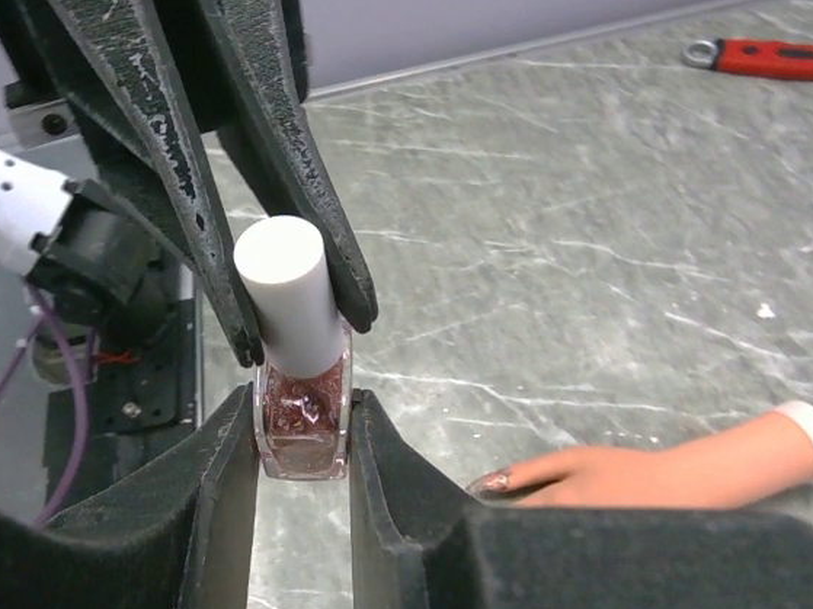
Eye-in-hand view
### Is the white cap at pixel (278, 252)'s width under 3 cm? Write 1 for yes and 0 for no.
1

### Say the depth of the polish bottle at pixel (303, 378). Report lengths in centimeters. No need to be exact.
13 cm

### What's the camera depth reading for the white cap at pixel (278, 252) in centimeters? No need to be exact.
11 cm

